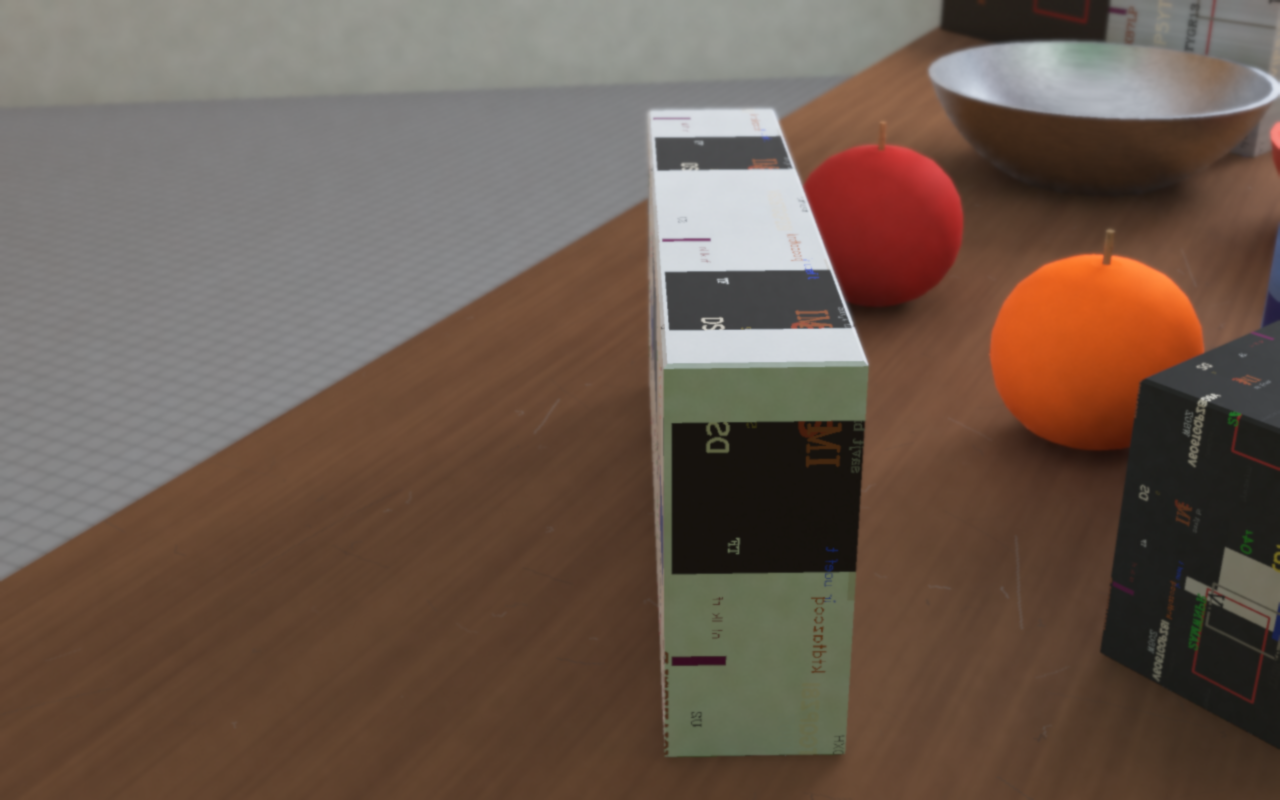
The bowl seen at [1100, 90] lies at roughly 0.762 m from the camera.
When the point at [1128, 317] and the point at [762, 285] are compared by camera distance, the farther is the point at [1128, 317].
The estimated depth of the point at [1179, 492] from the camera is 0.325 m.
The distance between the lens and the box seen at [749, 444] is 0.290 m.
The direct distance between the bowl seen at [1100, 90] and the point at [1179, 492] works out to 0.487 m.
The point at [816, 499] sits 0.296 m from the camera.
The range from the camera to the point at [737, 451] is 0.291 m.
